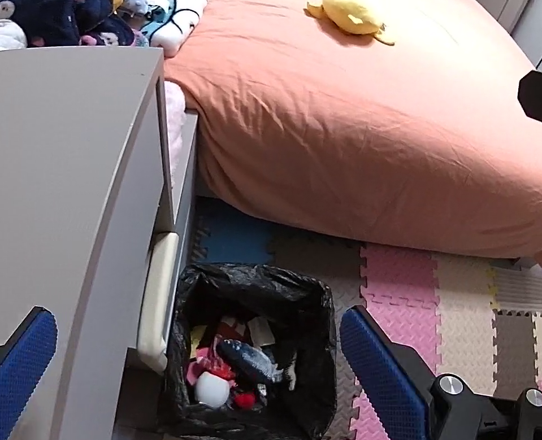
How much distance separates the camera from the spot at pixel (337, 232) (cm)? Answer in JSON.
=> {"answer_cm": 98.6}
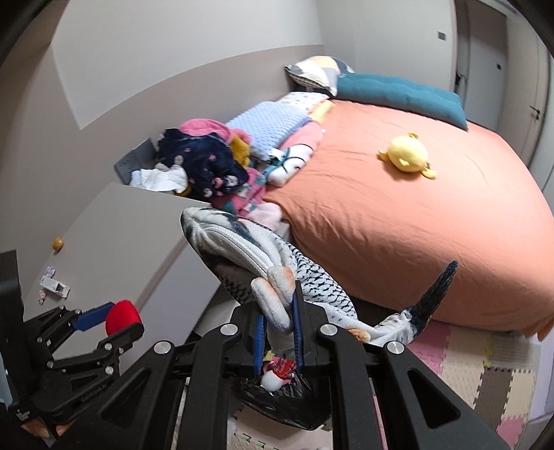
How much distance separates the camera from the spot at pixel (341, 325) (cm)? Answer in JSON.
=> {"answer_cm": 10.9}
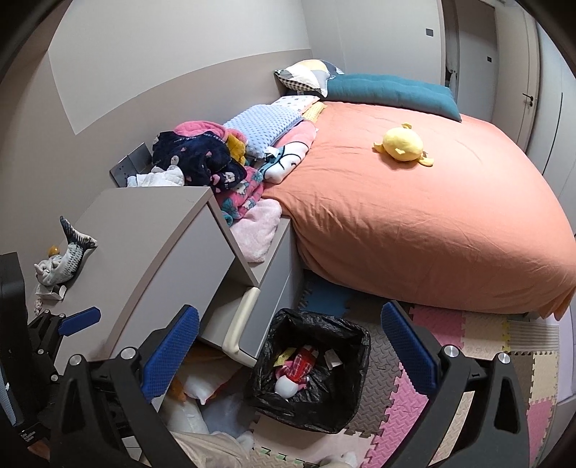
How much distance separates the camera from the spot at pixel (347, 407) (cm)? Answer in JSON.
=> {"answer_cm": 51.5}
